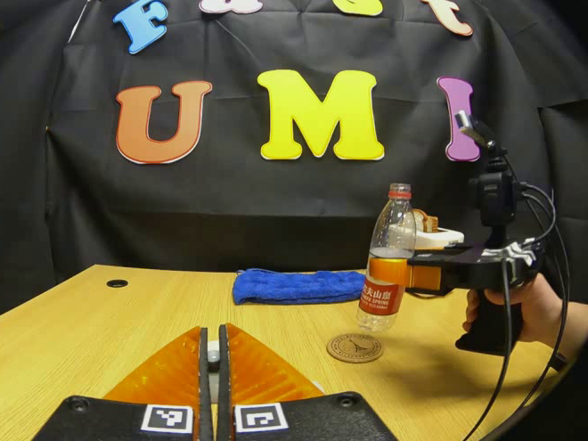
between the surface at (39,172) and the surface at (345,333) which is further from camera The surface at (39,172)
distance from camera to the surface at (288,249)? Approximately 776 mm
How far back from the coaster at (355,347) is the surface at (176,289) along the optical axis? Approximately 201 mm
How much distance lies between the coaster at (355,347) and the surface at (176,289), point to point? Approximately 426 mm
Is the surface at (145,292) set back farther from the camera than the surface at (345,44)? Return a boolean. False
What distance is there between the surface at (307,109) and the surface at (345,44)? Approximately 308 mm
